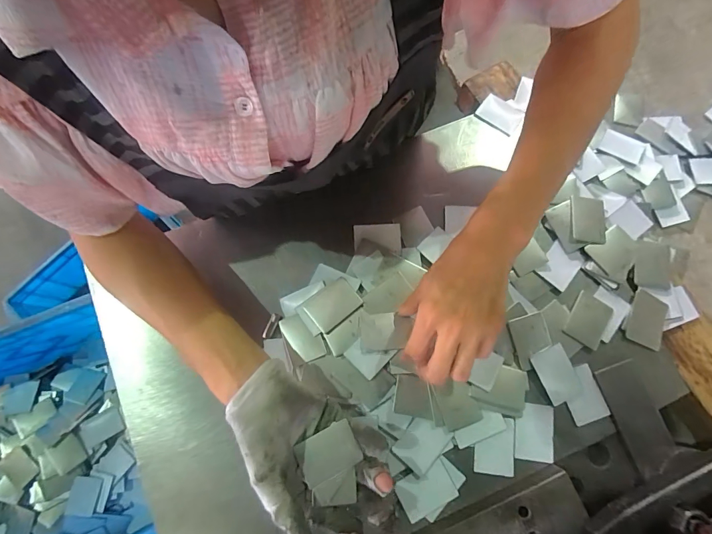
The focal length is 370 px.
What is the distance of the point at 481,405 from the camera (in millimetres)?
339

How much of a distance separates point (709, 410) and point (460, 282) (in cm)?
29.1

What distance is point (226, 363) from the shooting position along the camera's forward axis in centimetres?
28.7

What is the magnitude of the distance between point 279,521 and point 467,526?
0.503 feet

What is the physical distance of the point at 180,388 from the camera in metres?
0.362

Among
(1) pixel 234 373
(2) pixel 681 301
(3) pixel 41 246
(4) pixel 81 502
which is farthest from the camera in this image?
(3) pixel 41 246

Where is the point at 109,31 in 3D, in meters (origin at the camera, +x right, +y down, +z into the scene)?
(-0.110, -0.105, 0.167)

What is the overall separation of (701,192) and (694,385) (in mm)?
243

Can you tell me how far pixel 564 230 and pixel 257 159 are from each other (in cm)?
31.9

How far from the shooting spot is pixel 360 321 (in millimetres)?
354

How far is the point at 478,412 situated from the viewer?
0.338 m

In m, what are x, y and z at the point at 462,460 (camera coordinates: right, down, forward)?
(0.095, 0.172, 0.331)

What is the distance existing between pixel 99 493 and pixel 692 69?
3.248ft

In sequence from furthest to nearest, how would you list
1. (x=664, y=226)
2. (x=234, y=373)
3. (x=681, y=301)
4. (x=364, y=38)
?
(x=664, y=226), (x=681, y=301), (x=234, y=373), (x=364, y=38)

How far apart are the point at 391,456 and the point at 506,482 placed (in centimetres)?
10.4

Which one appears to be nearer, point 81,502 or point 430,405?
point 430,405

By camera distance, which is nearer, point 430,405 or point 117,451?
point 430,405

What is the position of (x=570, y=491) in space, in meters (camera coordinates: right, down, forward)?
(0.177, 0.186, 0.308)

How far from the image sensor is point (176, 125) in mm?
210

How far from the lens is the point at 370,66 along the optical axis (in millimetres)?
217

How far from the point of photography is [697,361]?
0.360 m

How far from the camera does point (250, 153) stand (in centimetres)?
22.0

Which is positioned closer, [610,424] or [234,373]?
[234,373]
